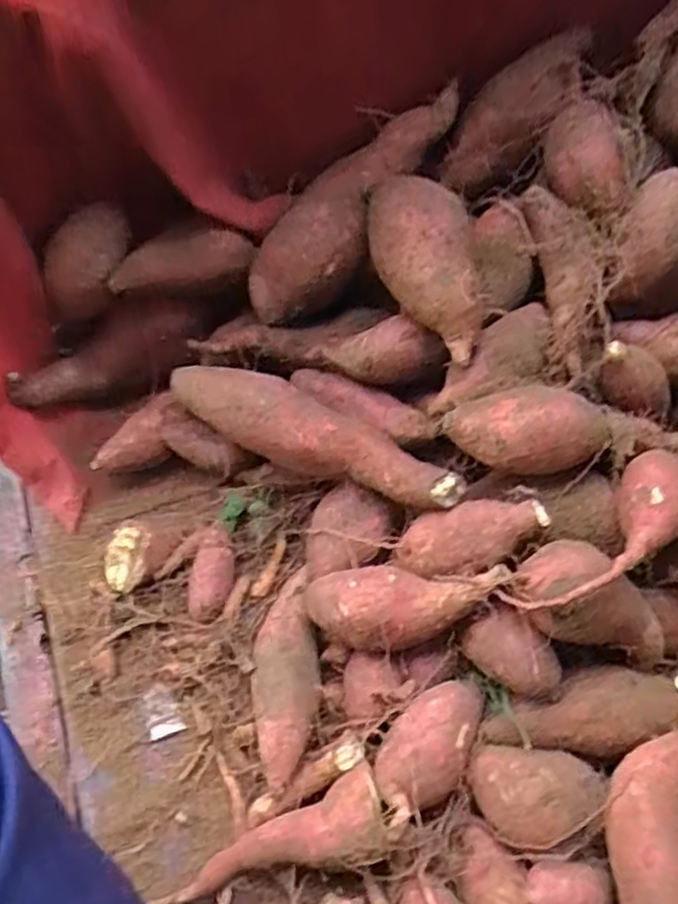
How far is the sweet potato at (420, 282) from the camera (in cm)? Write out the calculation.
Edge pixels: (426, 178), (457, 365)
Physical span ≈ 14.1 cm
Span in pixels = √((457 - 426)² + (365 - 178)²) = 190 px
Focal length ≈ 700 px
Depth = focal length · physical span / span in pixels = 700 · 14.1 / 190 = 51.9 cm
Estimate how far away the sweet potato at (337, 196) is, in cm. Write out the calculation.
Edge pixels: (452, 81), (291, 322)
Physical span ≈ 24.2 cm
Span in pixels = √((452 - 291)² + (322 - 81)²) = 290 px
Depth = focal length · physical span / span in pixels = 700 · 24.2 / 290 = 58.4 cm
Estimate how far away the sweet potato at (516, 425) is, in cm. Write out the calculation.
Edge pixels: (457, 447), (603, 410)
Physical span ≈ 10.4 cm
Span in pixels = √((603 - 457)² + (447 - 410)²) = 151 px
Depth = focal length · physical span / span in pixels = 700 · 10.4 / 151 = 48.2 cm
